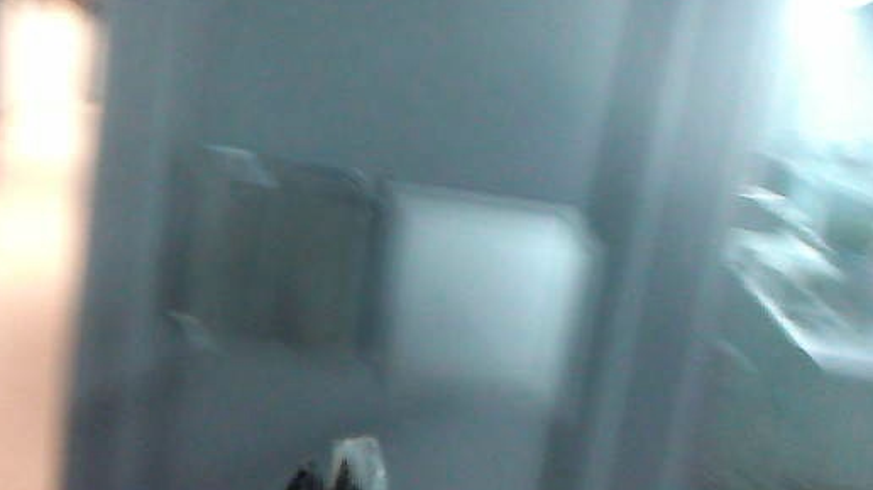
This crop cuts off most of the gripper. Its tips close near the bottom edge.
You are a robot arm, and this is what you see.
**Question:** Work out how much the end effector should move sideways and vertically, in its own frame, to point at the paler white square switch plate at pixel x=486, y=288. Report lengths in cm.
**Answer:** Right by 4.3 cm / down by 14.3 cm.

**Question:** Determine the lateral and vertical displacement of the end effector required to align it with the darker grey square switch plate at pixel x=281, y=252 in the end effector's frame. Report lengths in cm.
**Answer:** Left by 5.5 cm / down by 14.5 cm.

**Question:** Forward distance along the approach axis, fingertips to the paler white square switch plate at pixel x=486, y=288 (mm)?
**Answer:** 210 mm.

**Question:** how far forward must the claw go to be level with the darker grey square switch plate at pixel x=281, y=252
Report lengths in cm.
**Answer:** 23.7 cm.

